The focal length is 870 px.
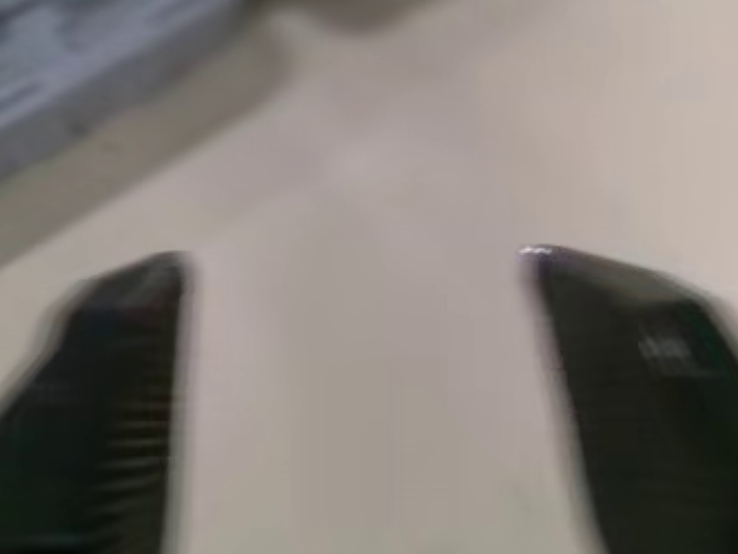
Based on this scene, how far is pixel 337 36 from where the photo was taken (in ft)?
0.665

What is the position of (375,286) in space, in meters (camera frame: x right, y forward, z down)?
(0.001, 0.177, 0.002)

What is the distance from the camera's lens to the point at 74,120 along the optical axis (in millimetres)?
177

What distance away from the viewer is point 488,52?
206 millimetres

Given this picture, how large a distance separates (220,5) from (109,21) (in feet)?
0.095

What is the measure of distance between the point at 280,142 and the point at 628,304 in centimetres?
11.9

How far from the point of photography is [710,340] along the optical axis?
3.06 inches

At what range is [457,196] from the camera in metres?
0.189

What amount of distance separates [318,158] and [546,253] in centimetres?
9.2

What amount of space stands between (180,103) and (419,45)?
0.059 m

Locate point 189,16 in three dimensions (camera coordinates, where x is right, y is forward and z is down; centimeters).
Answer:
(-3.9, 18.4, -5.7)

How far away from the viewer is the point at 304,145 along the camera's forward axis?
0.190 meters

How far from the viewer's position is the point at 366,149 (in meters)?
0.191

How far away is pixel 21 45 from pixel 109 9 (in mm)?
22

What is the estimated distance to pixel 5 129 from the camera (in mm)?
167

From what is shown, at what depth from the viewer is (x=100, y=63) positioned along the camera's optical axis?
17.5cm

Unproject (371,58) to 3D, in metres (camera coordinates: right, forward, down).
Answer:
(0.000, 0.202, -0.052)
